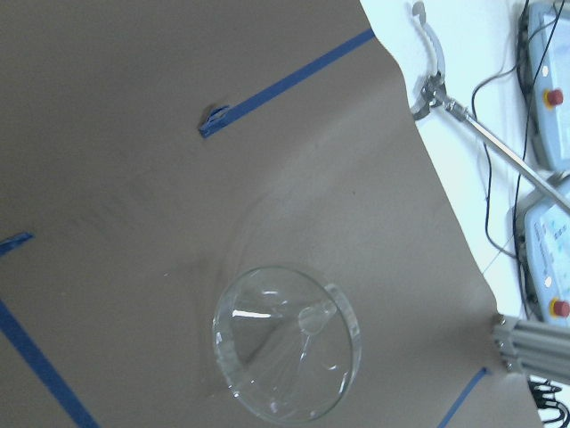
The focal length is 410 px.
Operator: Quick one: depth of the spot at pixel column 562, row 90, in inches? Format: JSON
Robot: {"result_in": 28.6}
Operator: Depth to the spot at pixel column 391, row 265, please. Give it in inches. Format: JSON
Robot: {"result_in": 16.3}
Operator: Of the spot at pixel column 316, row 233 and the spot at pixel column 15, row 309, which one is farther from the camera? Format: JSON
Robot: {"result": "spot at pixel column 316, row 233"}
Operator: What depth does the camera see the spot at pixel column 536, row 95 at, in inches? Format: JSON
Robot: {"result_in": 28.0}
